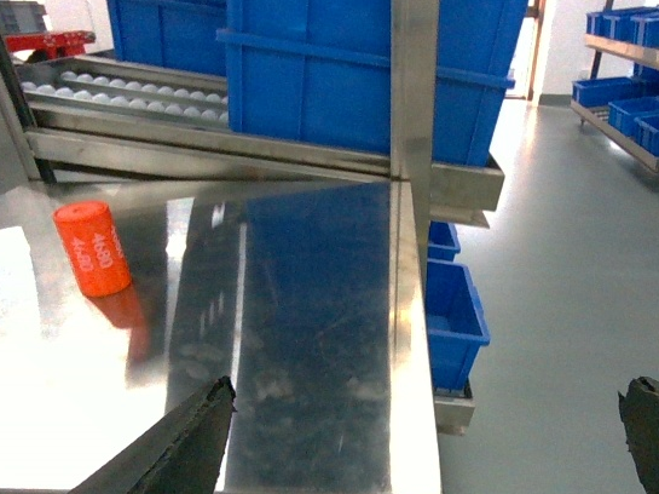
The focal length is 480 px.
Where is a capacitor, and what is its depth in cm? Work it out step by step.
Location: (92, 248)
Edges: (77, 202), (108, 295)
Span in pixels = √((108 - 77)² + (295 - 202)²) = 98 px
Physical span ≈ 9.3 cm
Distance from the camera = focal length × physical span / span in pixels = 480 × 9.3 / 98 = 45.6 cm
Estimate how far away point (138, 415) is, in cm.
34.1
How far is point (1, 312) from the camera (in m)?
0.450
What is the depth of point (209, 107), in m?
1.043
